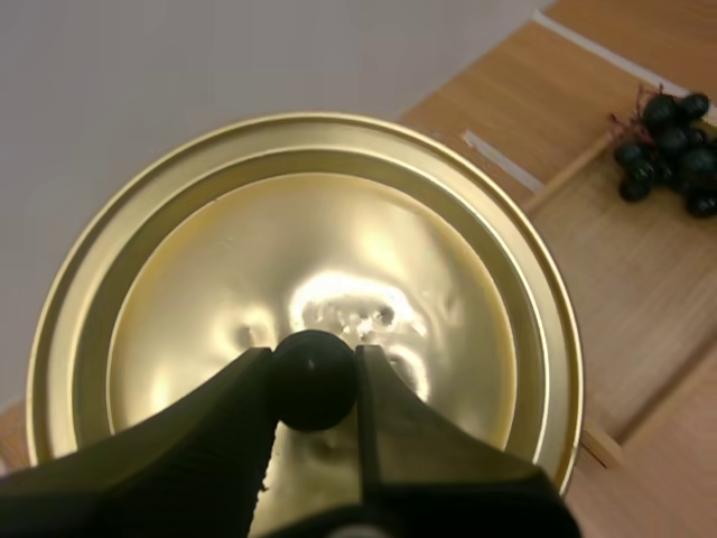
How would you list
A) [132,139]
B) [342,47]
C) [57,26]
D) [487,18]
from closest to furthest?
1. [57,26]
2. [132,139]
3. [342,47]
4. [487,18]

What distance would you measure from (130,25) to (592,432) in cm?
33.3

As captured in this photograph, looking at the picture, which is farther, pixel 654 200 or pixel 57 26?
pixel 654 200

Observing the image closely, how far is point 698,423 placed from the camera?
27.6 centimetres

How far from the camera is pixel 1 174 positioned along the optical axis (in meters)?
0.213

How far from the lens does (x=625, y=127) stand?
33.2cm

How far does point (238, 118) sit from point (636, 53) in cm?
37.8

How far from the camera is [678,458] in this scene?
0.883ft

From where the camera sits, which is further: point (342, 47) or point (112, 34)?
point (342, 47)

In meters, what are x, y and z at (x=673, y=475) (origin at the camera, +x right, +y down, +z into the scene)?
(0.189, 0.128, 0.266)

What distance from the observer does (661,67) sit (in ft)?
1.311

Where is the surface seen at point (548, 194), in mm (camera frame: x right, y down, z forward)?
(139, -56, 331)

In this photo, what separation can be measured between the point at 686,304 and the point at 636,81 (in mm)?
221

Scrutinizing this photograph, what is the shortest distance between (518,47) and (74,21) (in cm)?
38.5

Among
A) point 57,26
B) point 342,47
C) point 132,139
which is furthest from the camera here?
point 342,47

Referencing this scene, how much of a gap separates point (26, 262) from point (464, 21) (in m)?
0.379

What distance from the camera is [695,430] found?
274 millimetres

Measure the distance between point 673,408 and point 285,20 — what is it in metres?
0.332

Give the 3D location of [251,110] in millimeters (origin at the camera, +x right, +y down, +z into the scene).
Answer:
(-77, -106, 292)

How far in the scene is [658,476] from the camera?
26.6 cm

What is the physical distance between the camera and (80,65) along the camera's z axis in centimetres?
20.3

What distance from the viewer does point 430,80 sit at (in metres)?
0.407
